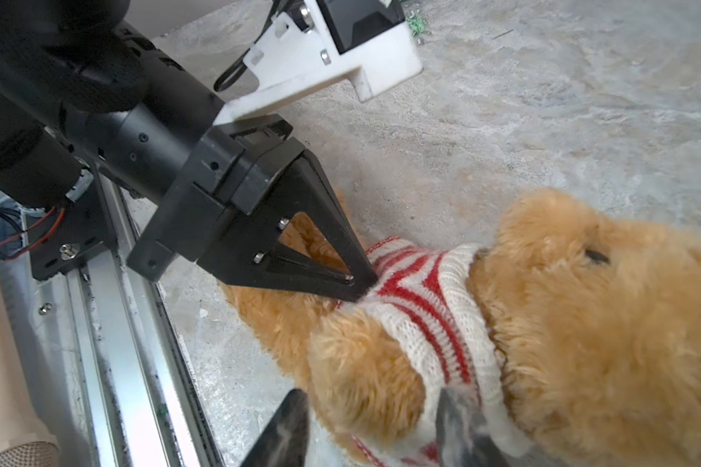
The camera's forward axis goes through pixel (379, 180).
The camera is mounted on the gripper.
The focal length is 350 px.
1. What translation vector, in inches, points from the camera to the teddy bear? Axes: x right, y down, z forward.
(3.6, 1.7, 4.4)
